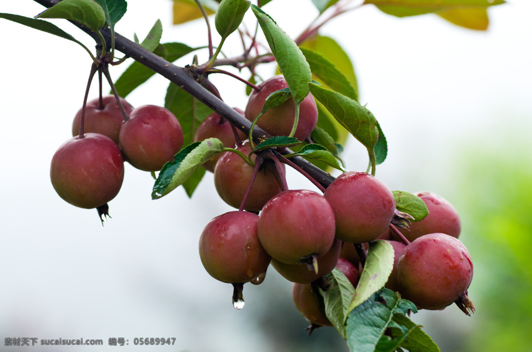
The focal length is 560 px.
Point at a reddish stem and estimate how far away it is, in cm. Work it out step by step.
Pixel: (84, 99)
Endpoints: (79, 138), (93, 63)
Apparent size = sqrt((93 - 79)**2 + (138 - 63)**2) = 76 px
Real size ~ 3.3 cm
Distance from the camera = focal length * real size / apparent size = 560 * 3.3 / 76 = 24.3 cm
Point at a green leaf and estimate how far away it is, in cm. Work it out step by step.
Pixel: (286, 56)
Endpoints: (253, 5), (306, 95)
Apparent size = sqrt((306 - 253)**2 + (95 - 5)**2) = 104 px
Real size ~ 3.8 cm
Distance from the camera = focal length * real size / apparent size = 560 * 3.8 / 104 = 20.5 cm
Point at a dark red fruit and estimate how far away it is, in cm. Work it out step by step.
Pixel: (434, 271)
Endpoints: (404, 298), (463, 245)
Apparent size = sqrt((463 - 404)**2 + (298 - 245)**2) = 79 px
Real size ~ 2.9 cm
Distance from the camera = focal length * real size / apparent size = 560 * 2.9 / 79 = 20.6 cm
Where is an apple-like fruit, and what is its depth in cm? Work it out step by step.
Pixel: (88, 170)
Endpoints: (61, 197), (114, 142)
Apparent size = sqrt((114 - 61)**2 + (197 - 142)**2) = 76 px
Real size ~ 3.1 cm
Distance from the camera = focal length * real size / apparent size = 560 * 3.1 / 76 = 22.8 cm
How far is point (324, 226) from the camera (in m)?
0.185
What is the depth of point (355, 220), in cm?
19.1
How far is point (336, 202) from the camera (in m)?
0.195
